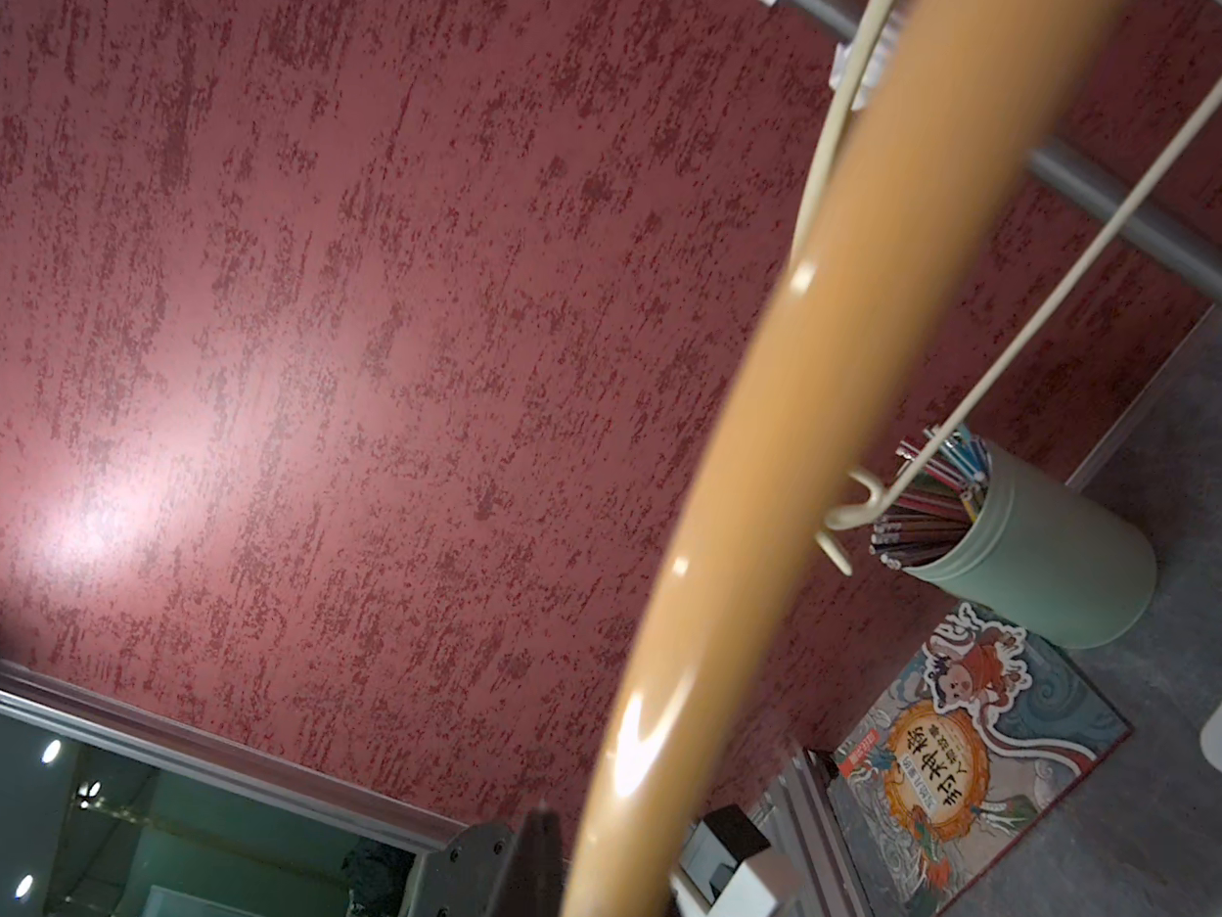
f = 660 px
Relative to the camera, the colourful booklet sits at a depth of 22 in.
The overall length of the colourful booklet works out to 9 in.
